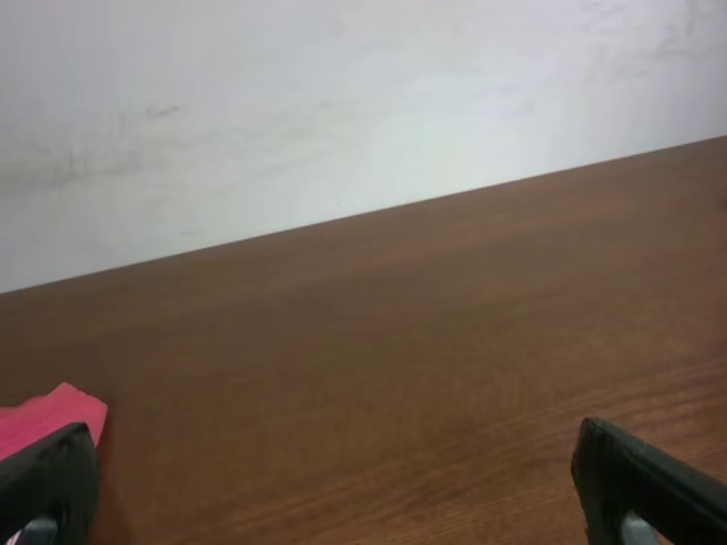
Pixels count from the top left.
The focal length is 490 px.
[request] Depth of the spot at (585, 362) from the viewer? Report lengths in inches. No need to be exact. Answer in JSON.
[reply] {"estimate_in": 14}
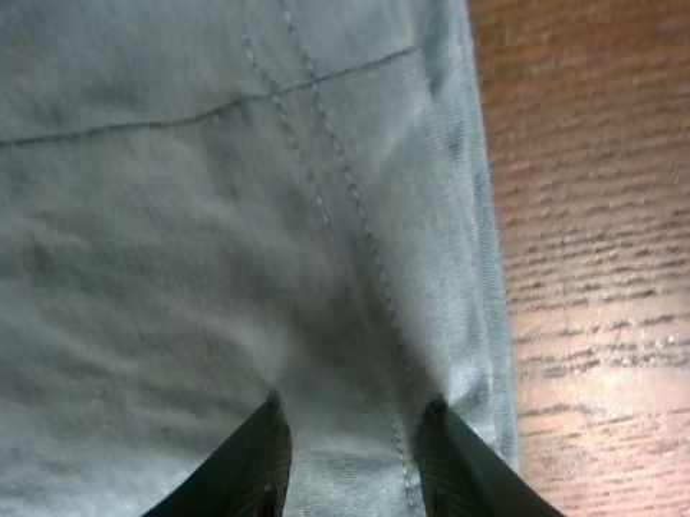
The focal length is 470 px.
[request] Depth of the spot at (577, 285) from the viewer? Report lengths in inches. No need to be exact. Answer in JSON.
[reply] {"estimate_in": 3}
